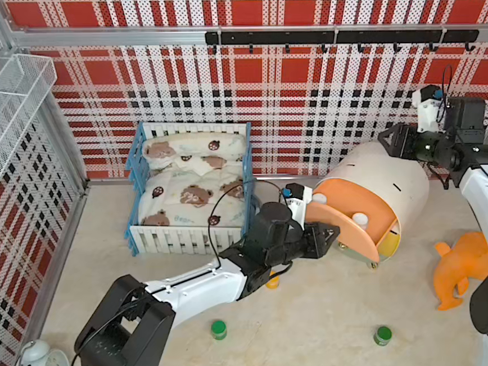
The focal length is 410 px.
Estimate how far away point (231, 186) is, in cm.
109.5
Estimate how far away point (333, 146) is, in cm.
121.7
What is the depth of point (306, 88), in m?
1.061
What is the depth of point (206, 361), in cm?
89.5
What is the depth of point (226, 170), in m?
1.125
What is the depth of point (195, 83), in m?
1.041
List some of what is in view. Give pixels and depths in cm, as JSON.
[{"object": "black hook rail", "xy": [213, 39], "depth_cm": 89.7}, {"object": "green paint can", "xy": [218, 329], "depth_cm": 90.2}]
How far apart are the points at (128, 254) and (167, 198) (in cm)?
17.7
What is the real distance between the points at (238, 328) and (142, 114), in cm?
63.0
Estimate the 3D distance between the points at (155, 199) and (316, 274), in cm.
45.7
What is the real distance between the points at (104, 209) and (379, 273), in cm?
77.9
